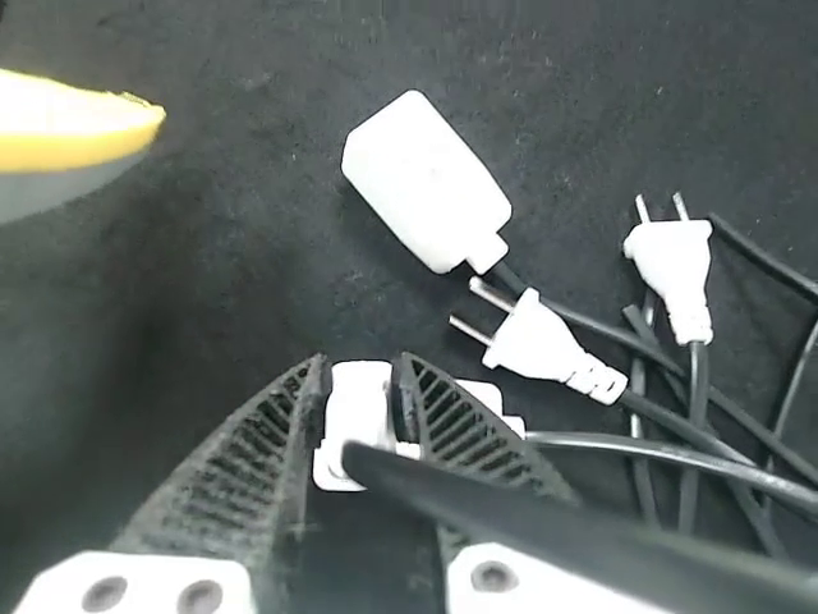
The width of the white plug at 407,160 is 3.4 centimeters.
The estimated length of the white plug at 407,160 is 5.7 centimeters.
